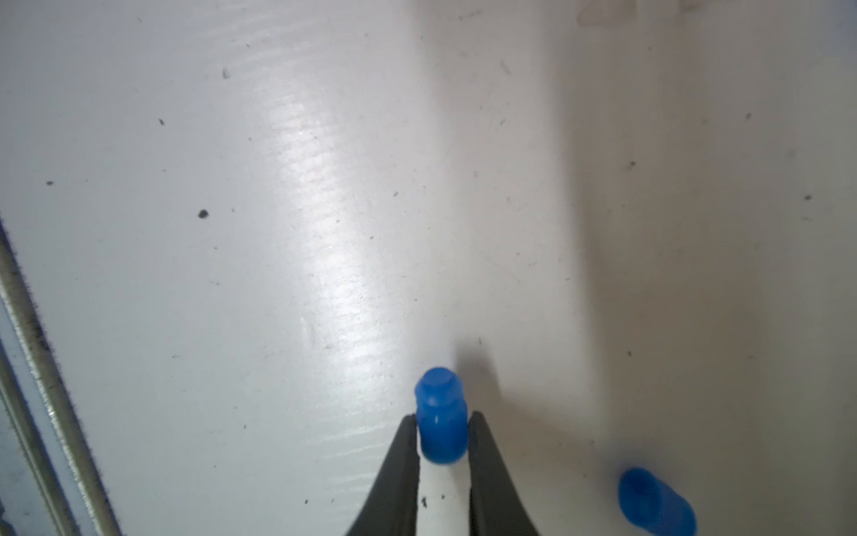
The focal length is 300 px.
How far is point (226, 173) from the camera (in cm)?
10.3
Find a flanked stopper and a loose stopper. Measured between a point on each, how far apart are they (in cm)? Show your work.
Flanked stopper: at (440, 394), depth ≈ 8.7 cm
Loose stopper: at (656, 503), depth ≈ 9.5 cm
Offset in the image plane ≈ 7.7 cm
Depth offset = 9.5 - 8.7 = 0.8 cm
Total distance = sqrt(offset in the image plane^2 + depth offset^2) = sqrt(7.7^2 + 0.8^2) = 7.7 cm
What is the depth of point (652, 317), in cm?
10.2
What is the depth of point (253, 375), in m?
0.112
